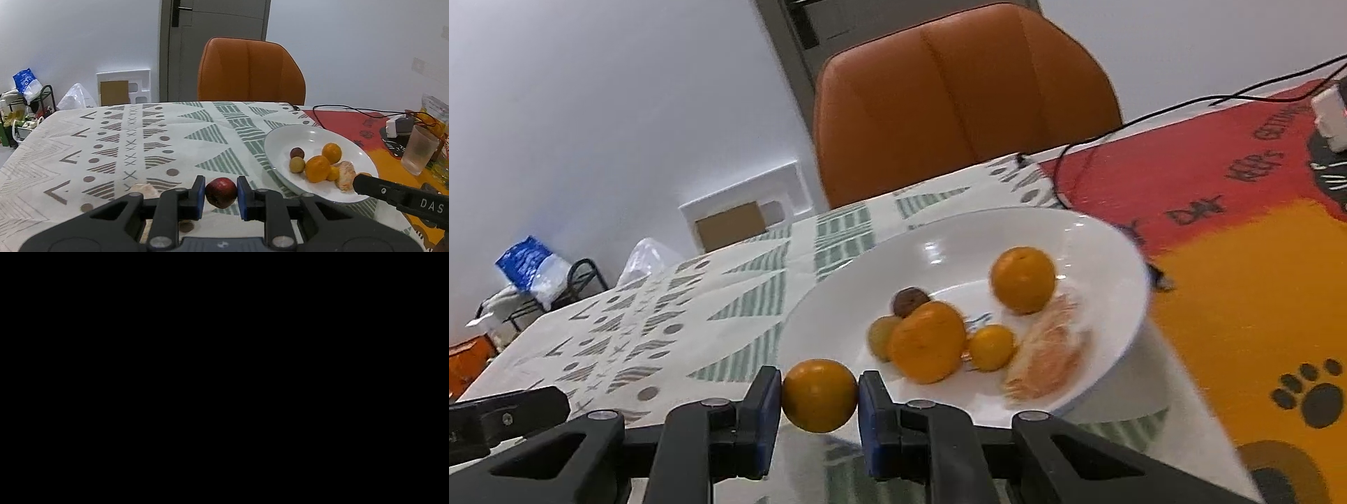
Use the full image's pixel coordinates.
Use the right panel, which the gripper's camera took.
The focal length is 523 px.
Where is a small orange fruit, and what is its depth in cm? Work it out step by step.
Position in the image: (819, 395)
Edge pixels: (820, 359), (820, 433)
Span in the image = 433 - 359 = 74 px
Physical span ~ 1.9 cm
Depth = focal length * physical span / span in the image = 523 * 1.9 / 74 = 13.4 cm
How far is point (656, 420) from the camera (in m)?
0.331
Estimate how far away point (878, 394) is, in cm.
11.2
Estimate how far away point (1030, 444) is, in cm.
7.7
